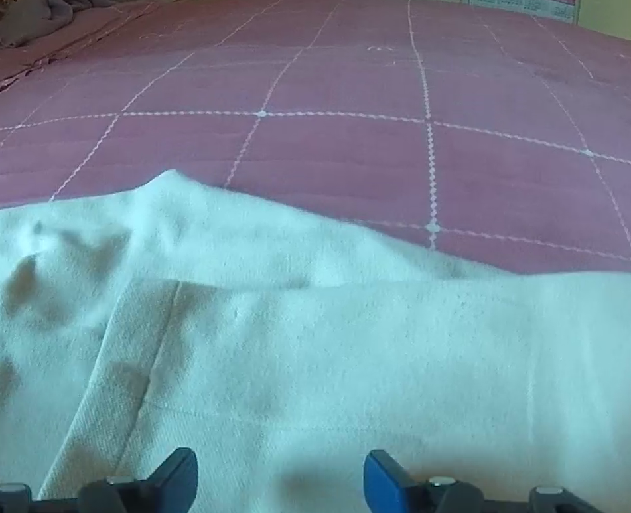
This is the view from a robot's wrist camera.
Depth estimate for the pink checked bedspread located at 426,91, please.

Approximately 0.489 meters.

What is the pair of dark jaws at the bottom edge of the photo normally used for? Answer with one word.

Gripping

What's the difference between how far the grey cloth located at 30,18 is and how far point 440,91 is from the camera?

I'd say 0.461 meters.

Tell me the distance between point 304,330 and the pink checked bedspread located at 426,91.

About 0.354 meters.

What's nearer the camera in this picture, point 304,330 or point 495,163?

The closer one is point 304,330.

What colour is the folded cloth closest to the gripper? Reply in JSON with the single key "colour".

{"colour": "white"}

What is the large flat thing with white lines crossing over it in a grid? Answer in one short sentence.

It is a bedspread or similar cloth cover.

